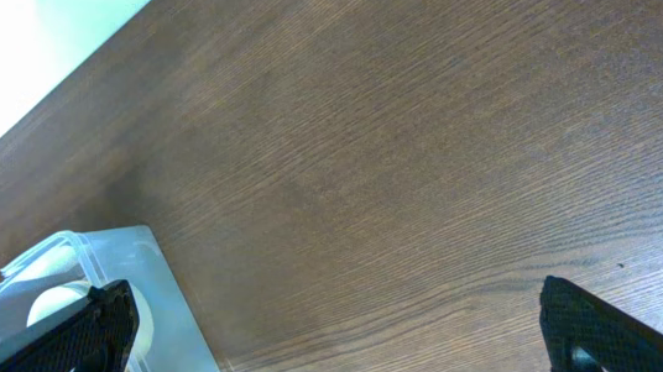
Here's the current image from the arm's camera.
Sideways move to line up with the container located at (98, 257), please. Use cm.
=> left 21.2
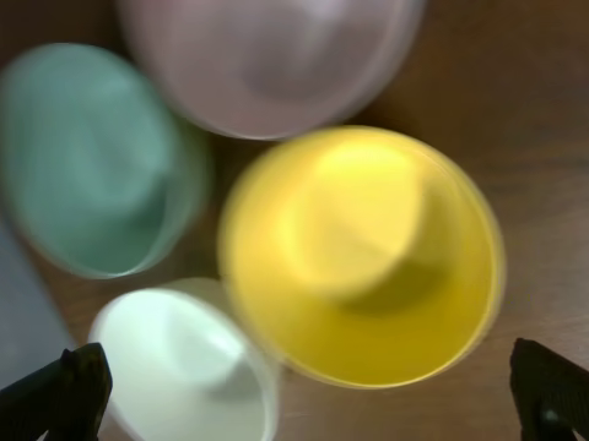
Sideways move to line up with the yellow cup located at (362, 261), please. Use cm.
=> right 3.3
